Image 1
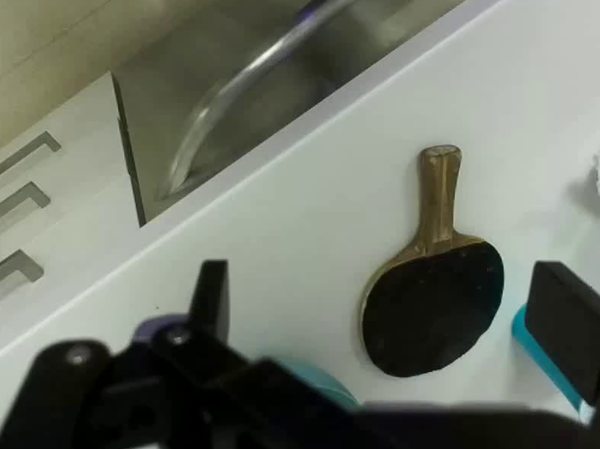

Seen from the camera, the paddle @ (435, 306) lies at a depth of 53.7 cm.
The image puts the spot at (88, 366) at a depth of 10.2 cm.
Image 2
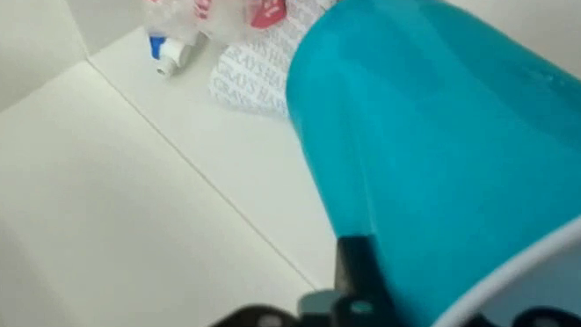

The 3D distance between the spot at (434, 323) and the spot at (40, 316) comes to 55.1 cm.
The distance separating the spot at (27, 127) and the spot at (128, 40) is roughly 16.0 cm.
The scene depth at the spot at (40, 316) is 59.0 cm.
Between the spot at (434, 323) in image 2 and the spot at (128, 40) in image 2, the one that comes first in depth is the spot at (434, 323) in image 2.
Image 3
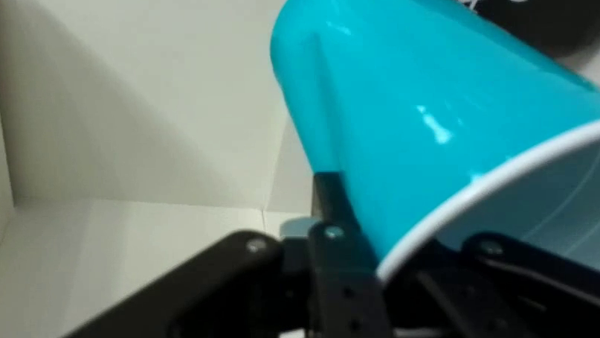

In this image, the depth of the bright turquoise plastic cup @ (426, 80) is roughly 13.7 cm.
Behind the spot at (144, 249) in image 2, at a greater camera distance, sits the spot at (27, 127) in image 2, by 10.2 cm.
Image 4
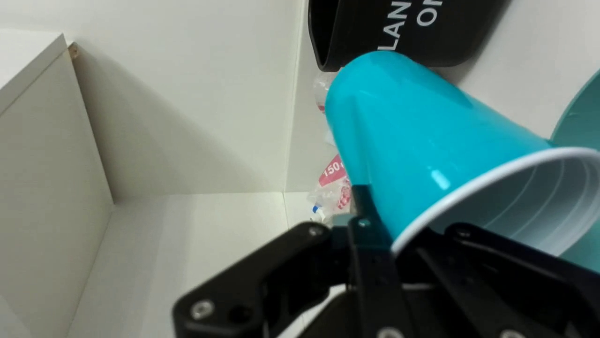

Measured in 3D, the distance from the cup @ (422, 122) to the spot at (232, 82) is 50.8 cm.
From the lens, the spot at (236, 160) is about 69.7 cm away.
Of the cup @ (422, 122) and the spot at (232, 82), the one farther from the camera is the spot at (232, 82).
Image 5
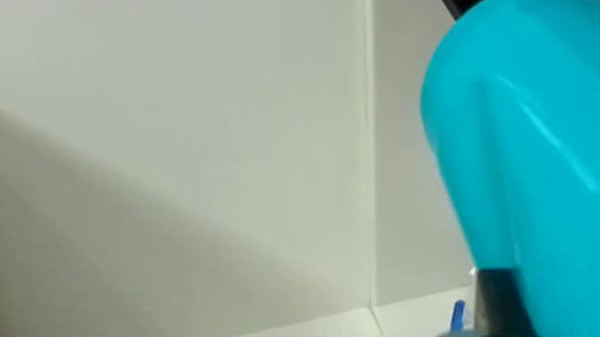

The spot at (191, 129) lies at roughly 59.5 cm from the camera.
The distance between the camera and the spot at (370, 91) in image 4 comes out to 16.6 cm.
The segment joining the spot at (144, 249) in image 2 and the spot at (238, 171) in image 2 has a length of 12.1 cm.
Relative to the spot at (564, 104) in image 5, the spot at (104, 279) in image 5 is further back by 49.8 cm.
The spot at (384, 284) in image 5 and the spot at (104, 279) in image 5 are 26.3 cm apart.
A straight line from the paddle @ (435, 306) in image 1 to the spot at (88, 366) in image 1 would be 46.9 cm long.
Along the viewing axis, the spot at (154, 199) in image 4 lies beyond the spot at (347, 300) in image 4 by 61.7 cm.
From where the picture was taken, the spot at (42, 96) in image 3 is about 62.4 cm away.
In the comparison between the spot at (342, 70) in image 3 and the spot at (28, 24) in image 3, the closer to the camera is the spot at (342, 70) in image 3.
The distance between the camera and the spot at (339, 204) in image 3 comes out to 14.6 cm.
